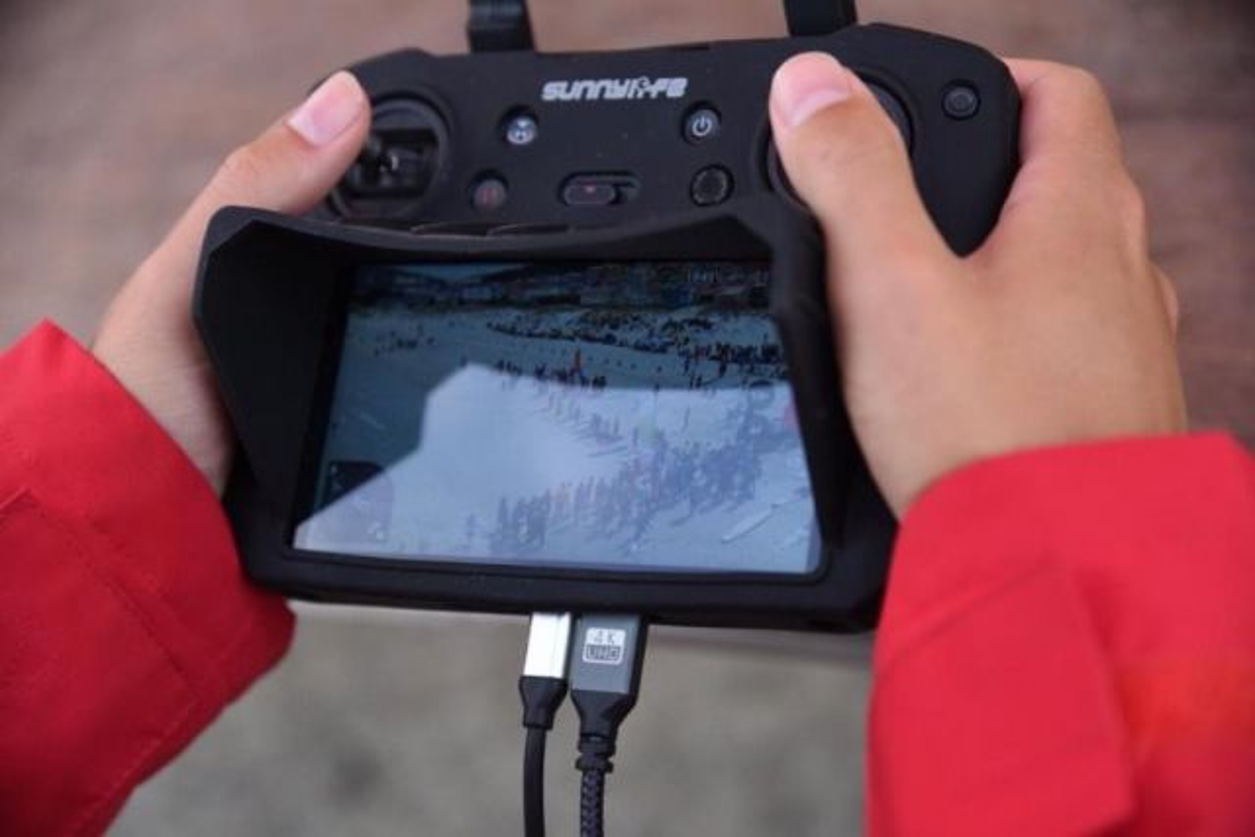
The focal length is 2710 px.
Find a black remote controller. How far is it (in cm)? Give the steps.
Position in the image: (608, 212)
Edge pixels: (238, 424), (1014, 147)
Size in pixels = √((1014 − 238)² + (424 − 147)²) = 824 px
True size ≈ 20.0 cm
Depth = focal length × true size / size in pixels = 2710 × 20.0 / 824 = 65.8 cm
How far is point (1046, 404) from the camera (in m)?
0.575
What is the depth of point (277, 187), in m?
0.674
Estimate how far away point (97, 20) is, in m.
0.865
